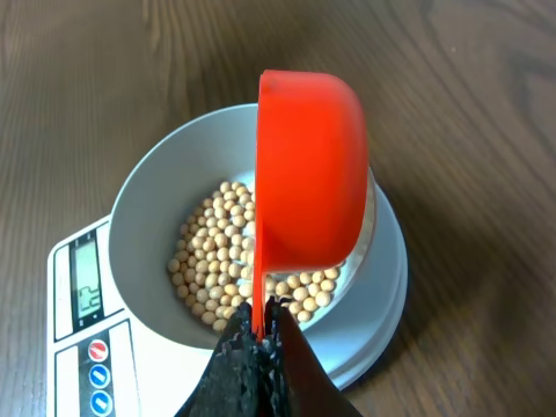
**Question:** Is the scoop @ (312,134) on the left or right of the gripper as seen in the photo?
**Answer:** Right.

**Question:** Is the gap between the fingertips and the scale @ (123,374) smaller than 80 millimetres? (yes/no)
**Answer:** No.

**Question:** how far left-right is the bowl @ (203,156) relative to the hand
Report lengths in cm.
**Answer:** Left: 2.6 centimetres.

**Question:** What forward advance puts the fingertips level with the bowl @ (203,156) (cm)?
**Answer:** 12.7 centimetres.

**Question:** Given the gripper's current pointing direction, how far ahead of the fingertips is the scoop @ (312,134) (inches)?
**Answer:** 1.0 inches.

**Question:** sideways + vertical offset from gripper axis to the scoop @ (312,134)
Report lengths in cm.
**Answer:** Right: 1.6 centimetres, up: 4.7 centimetres.

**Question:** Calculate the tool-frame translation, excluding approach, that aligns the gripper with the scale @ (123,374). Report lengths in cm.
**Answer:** Left: 7.0 centimetres, down: 9.8 centimetres.

